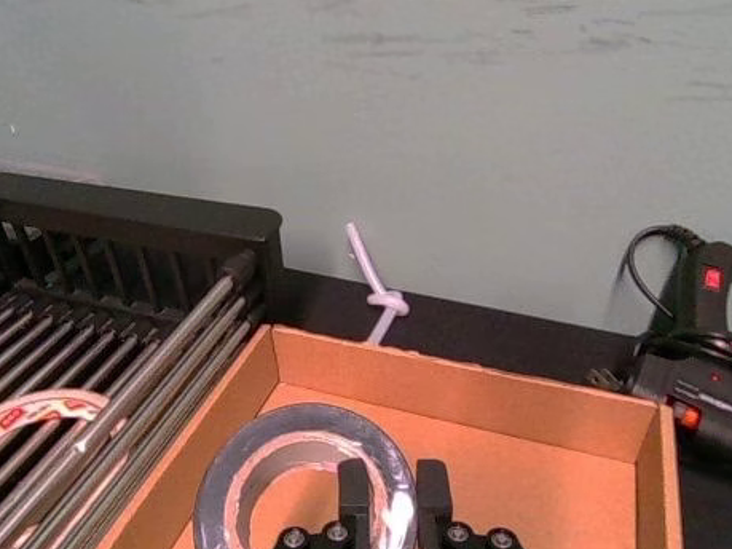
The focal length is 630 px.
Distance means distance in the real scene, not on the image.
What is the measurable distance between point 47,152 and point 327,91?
0.858 feet

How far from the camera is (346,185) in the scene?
0.406m

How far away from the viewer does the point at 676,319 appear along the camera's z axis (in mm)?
320

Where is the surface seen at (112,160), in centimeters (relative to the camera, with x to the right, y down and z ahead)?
(-19.1, -8.6, 47.5)

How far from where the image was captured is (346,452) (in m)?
0.182

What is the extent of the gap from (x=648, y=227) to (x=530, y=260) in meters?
0.070

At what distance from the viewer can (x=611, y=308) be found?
14.99 inches

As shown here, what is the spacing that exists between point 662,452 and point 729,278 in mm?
111

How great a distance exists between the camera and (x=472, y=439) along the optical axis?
31.0cm

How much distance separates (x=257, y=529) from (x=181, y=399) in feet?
0.218

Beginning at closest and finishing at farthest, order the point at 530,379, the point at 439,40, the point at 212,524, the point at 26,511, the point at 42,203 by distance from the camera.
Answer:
the point at 212,524 < the point at 26,511 < the point at 530,379 < the point at 439,40 < the point at 42,203

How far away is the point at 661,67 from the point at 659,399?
0.521ft

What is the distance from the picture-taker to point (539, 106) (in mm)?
334

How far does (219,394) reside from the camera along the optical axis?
0.289 m

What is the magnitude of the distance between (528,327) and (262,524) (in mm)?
197

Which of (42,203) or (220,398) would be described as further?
(42,203)

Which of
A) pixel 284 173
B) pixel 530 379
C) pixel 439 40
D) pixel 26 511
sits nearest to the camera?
pixel 26 511

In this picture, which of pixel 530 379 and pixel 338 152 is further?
pixel 338 152

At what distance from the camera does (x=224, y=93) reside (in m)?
0.405

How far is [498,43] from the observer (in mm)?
325

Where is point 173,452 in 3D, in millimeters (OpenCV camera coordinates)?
(-81, 75, 262)

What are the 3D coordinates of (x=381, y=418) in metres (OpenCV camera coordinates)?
(0.008, 0.075, 0.325)
